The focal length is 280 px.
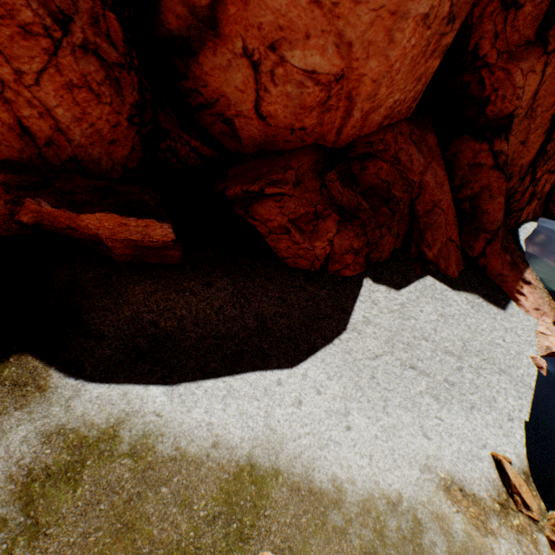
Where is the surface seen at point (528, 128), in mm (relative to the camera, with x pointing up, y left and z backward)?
(9178, -15493, -17125)

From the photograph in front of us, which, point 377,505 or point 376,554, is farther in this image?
point 377,505

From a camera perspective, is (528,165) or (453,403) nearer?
(453,403)

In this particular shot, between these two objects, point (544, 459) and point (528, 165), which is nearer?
point (544, 459)

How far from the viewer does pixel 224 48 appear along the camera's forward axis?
11125 mm

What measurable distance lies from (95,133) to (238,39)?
656cm

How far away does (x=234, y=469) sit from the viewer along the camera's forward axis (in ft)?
21.1

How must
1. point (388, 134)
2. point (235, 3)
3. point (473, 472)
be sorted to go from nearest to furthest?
point (473, 472) → point (235, 3) → point (388, 134)

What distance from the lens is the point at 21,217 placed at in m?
7.07

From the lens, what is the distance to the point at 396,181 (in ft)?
39.7

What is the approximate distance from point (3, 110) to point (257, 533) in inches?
543

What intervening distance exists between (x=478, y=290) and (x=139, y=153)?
1686cm

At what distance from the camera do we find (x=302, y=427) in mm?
7363

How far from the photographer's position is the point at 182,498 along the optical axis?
595 centimetres

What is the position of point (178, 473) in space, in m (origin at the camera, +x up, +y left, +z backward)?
(-4.39, 2.23, -6.22)

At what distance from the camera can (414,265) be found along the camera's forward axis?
41.5 feet

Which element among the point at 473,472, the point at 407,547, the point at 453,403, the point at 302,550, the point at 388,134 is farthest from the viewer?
the point at 388,134

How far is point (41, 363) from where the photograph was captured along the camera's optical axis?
6.60 m

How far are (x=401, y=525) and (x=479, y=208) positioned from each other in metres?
16.1

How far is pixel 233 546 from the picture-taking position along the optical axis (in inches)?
220

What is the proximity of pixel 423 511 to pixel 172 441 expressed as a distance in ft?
20.9

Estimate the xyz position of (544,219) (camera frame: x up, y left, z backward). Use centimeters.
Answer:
(606, -2802, -2916)

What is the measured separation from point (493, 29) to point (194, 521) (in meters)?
22.9
